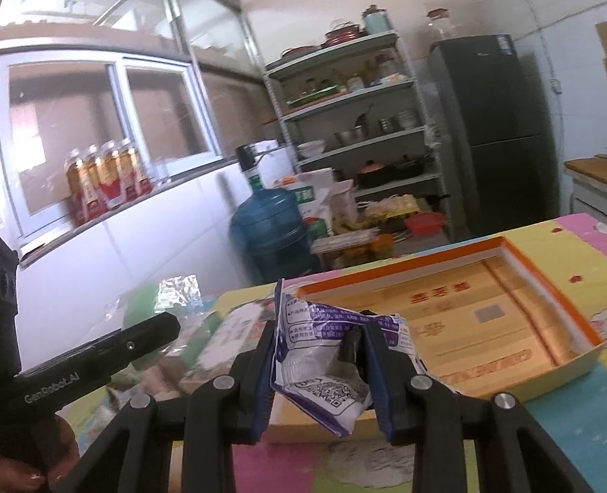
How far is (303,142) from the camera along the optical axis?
7.383 ft

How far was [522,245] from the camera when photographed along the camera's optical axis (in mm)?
330

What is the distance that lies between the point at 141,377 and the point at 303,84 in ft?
7.544

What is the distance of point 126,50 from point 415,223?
1422mm

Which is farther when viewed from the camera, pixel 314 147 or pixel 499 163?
pixel 314 147

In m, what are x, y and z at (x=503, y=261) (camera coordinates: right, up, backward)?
(0.267, -0.018, -0.311)

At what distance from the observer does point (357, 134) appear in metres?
1.948

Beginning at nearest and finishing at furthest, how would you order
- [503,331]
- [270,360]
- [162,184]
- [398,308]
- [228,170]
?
[270,360] → [503,331] → [398,308] → [162,184] → [228,170]

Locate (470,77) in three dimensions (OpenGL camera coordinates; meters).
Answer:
(1.010, 1.070, -1.304)

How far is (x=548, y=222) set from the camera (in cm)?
34.6

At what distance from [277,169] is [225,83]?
0.714 metres

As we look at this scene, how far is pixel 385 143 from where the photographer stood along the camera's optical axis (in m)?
2.064

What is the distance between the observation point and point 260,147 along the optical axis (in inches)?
61.89

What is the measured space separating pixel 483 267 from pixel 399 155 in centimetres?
198.2

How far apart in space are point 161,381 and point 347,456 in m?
0.233

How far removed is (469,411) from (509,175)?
199.8cm

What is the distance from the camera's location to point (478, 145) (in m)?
1.471

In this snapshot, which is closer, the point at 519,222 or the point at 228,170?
the point at 228,170

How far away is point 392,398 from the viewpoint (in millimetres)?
69

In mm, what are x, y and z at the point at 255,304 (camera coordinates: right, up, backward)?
(-60, -71, -344)

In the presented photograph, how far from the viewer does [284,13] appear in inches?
71.95

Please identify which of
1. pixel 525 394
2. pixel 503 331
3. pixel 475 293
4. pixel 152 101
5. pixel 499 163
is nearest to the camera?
pixel 525 394

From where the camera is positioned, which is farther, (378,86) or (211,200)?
(378,86)
